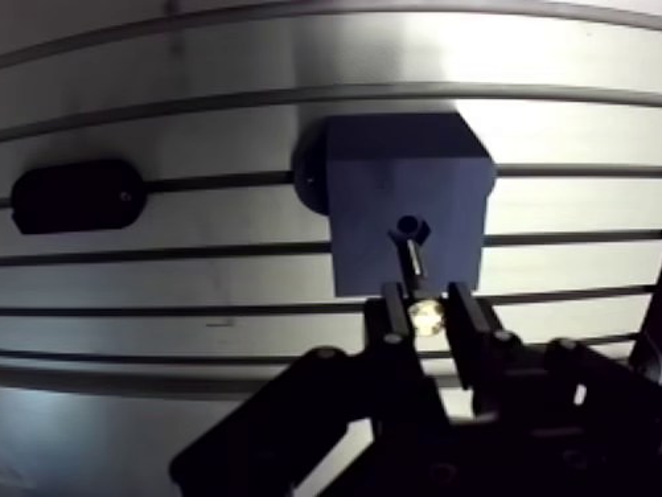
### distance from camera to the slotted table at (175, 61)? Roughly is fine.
Somewhere near 26 centimetres.

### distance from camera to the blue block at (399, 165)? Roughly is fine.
Somewhere near 22 centimetres.

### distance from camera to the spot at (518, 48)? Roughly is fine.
Somewhere near 25 centimetres.

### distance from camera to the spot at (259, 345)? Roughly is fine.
Somewhere near 37 centimetres.

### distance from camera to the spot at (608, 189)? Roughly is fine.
Somewhere near 30 centimetres.

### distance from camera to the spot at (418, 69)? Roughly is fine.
Somewhere near 26 centimetres.

